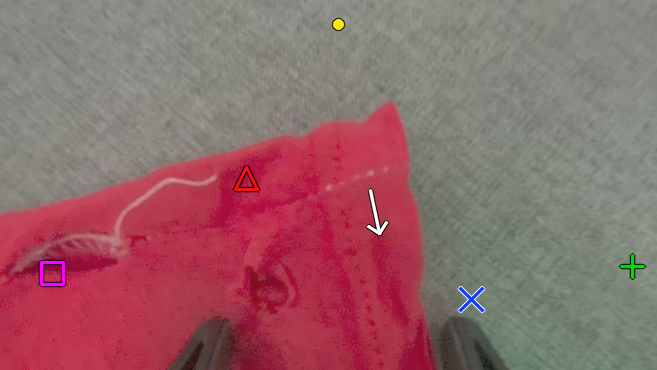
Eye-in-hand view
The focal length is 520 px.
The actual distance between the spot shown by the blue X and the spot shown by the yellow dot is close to 7.0 centimeters.
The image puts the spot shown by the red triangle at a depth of 11.3 centimeters.
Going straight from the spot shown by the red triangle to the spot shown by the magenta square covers 4.8 centimeters.
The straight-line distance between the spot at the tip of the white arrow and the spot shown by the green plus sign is 5.7 centimeters.
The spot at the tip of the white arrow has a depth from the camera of 10.8 centimeters.
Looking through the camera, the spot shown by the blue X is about 11.0 centimeters away.
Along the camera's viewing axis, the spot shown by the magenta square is 11.1 centimeters out.
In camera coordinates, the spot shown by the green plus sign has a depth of 11.3 centimeters.
